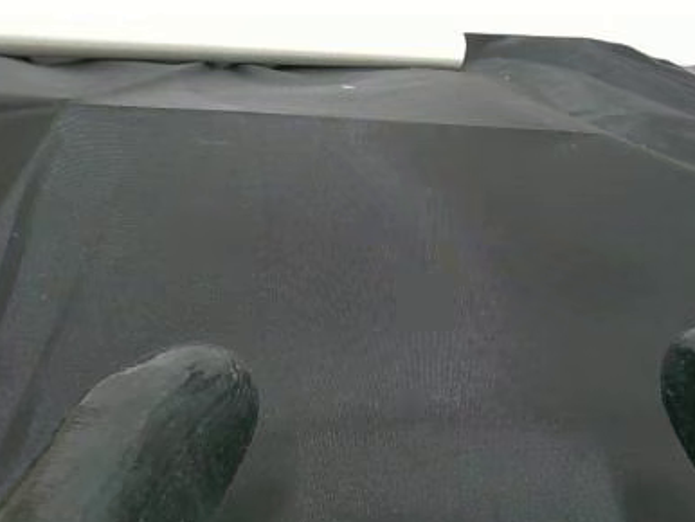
Tell me the distance between the camera and the spot at [420, 69]. Answer: 43.9 centimeters
Can you tell how far the spot at [688, 434] is from the camera? Answer: 9.5 centimeters
Which one is more in the foreground, the spot at [33, 474] or the spot at [658, 81]? Answer: The spot at [33, 474]
Can you measure the spot at [688, 434] to the spot at [175, 186]? Answer: 15.9 centimeters
What's the depth of the spot at [670, 269] in this frame? Answer: 19.1 centimeters
Camera-to-spot at [661, 177] range? Answer: 22.9 centimeters
Depth estimate for the spot at [175, 186], please. Answer: 21.4 centimeters
